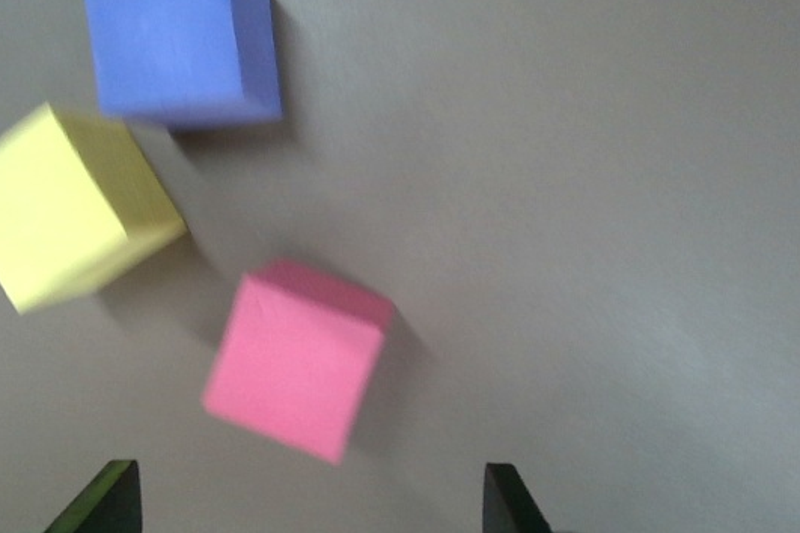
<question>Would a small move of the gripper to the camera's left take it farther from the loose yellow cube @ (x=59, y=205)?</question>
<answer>no</answer>
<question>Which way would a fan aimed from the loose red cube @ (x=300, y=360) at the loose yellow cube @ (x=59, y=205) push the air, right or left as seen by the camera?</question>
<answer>left</answer>
